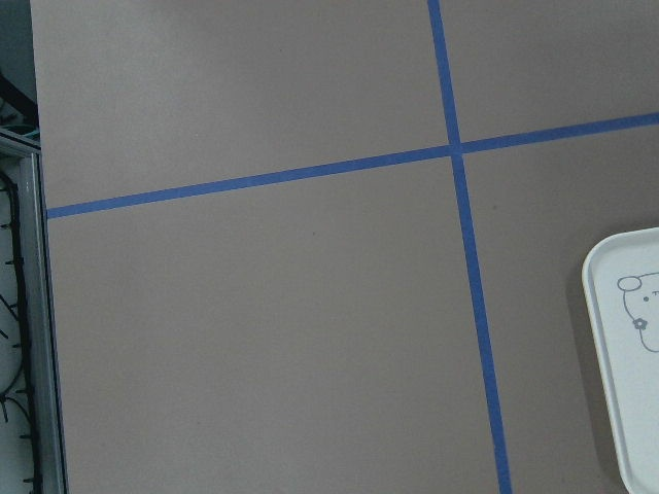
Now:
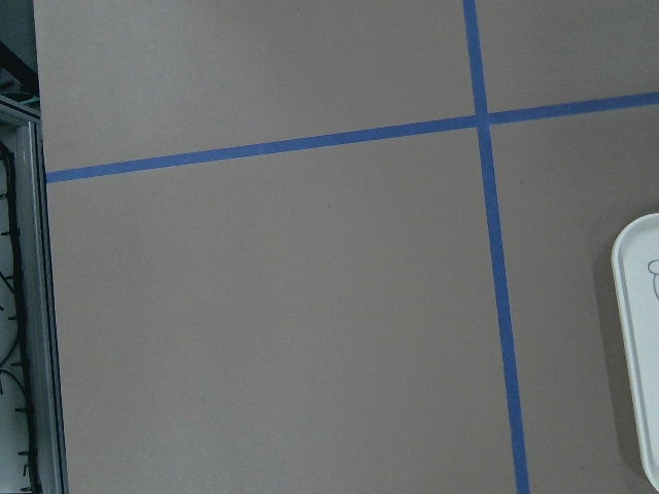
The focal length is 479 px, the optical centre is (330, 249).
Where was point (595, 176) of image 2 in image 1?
[563, 199]
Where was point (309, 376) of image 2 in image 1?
[299, 396]
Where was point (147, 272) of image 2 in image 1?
[144, 301]
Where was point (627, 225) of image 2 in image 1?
[595, 245]
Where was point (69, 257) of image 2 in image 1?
[69, 289]
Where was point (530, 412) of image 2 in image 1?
[511, 426]
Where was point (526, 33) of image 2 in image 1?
[493, 67]
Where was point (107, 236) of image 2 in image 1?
[105, 267]
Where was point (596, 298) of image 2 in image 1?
[569, 315]
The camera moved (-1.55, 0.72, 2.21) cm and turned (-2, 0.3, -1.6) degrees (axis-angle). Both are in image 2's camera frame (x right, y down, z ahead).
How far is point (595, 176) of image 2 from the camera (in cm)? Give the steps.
Same point in image 1: (563, 199)
Lens distortion: small
With the camera's turn undone = (563, 199) rotated by (2, -0.3, 1.6) degrees = (562, 189)
Shift in x = 562 - 595 = -33 px
Pixels from centre = 562 - 330 = 232 px
Depth = (focal length * move right - pixels from centre * move ahead) / shift = (479 * (-1.55) - 232 * 2.21) / (-33) = (-742.45 - 512.72) / (-33) = -1255.17 / (-33) = 38.0 cm
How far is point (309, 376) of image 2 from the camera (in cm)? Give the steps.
Same point in image 1: (299, 396)
Lens distortion: small
With the camera's turn undone = (299, 396) rotated by (2, -0.3, 1.6) degrees = (293, 377)
Shift in x = 293 - 309 = -16 px
Pixels from centre = 293 - 330 = -37 px
Depth = (focal length * move right - pixels from centre * move ahead) / shift = (479 * (-1.55) - (-37) * 2.21) / (-16) = (-742.45 - (-81.77)) / (-16) = -660.68 / (-16) = 41.3 cm
